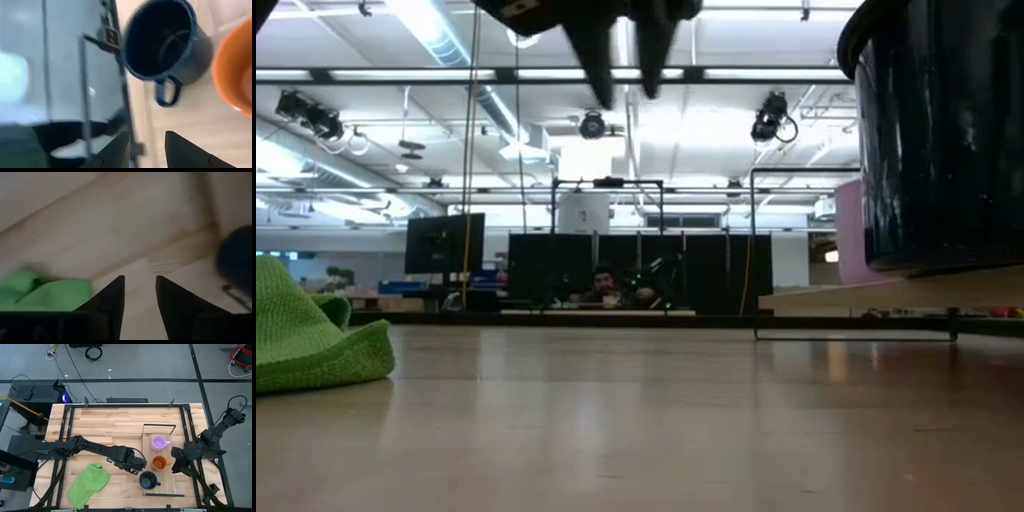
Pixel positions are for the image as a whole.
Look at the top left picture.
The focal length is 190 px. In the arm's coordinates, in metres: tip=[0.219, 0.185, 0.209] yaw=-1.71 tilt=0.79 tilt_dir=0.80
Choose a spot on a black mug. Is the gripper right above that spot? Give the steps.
Black mug: pixel (166, 42)
Spot straight below the gripper: (226, 128)
Gap right in the picture ≈ -0.078 m
Gap up in the picture ≈ 0.129 m
Picture right, in the arm's axes = (cos(yaw), sin(yaw)) = (cos(-1.71), sin(-1.71)) = (-0.139, -0.990)
Picture up, in the arm's axes = (-sin(yaw), cos(yaw)) = (0.990, -0.139)
Move = gap right × picture right + gap up × picture up = -0.078 × (-0.139, -0.990) + 0.129 × (0.990, -0.139) = (0.139, 0.059) m
Target = tip + move = (0.219, 0.185) + (0.139, 0.059) = (0.358, 0.244) m
Length of the move = √(0.139² + 0.059²) = 0.151 m
Lined up (within 0.02 m)? 0.151 ≥ 0.02, so no
